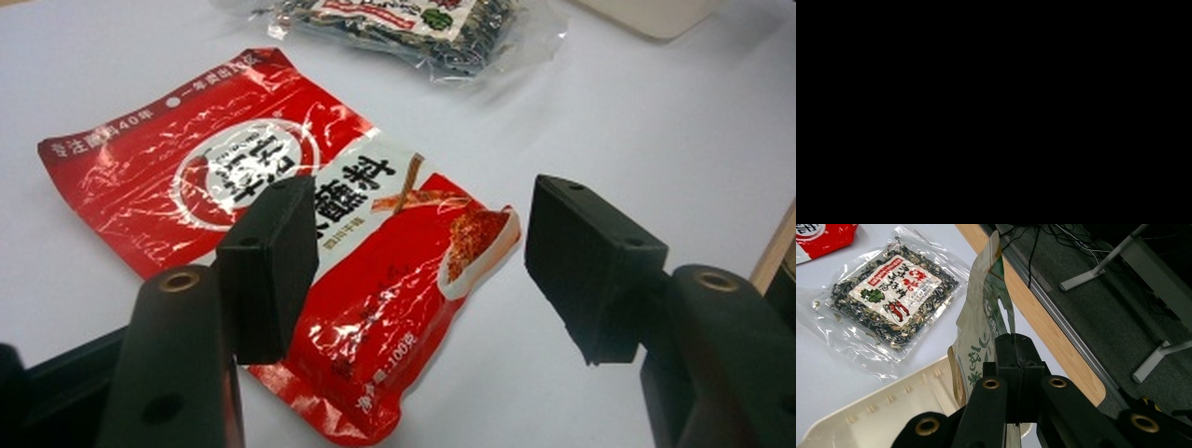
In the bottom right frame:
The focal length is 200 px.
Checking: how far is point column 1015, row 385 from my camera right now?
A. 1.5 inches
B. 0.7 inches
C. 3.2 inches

C

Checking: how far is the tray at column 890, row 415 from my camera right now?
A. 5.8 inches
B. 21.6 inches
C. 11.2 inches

C

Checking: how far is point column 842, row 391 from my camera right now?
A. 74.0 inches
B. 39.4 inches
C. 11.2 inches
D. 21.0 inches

C

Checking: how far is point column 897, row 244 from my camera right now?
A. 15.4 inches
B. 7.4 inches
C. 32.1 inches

A

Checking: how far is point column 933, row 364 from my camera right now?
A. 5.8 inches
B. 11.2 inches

B

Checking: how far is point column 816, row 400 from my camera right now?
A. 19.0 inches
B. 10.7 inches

B

